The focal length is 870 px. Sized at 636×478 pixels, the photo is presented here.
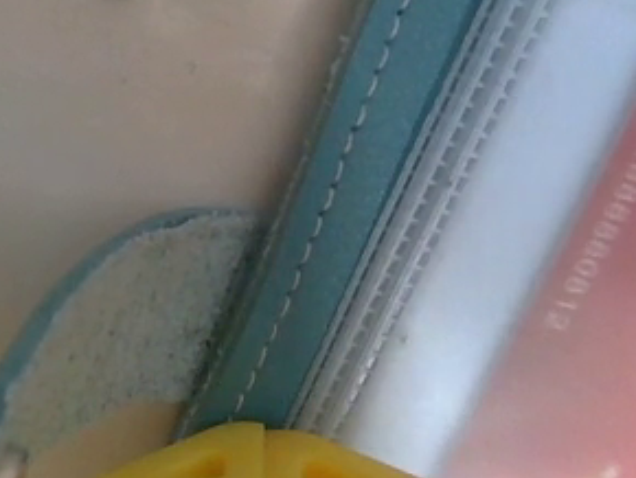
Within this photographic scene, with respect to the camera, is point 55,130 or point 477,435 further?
point 477,435

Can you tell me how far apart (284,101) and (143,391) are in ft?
0.10

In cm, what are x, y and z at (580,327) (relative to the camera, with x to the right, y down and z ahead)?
(2.9, 1.0, 9.8)

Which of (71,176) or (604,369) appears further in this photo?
(604,369)

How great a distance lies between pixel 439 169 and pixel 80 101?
3.5cm

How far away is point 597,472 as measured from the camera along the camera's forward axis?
108mm

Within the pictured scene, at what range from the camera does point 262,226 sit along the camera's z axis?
88mm

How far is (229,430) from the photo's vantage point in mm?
90

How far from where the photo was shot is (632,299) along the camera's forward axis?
9.9cm

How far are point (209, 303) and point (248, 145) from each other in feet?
0.05

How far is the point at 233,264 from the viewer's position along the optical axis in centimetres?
8.7

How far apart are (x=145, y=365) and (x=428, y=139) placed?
0.04 metres

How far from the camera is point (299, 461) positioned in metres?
0.08

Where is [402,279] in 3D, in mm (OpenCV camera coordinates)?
(8, 4, 89)

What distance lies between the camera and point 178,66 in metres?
0.08

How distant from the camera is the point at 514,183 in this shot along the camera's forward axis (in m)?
0.09

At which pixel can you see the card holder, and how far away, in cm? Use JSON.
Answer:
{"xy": [338, 169], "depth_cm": 8.4}
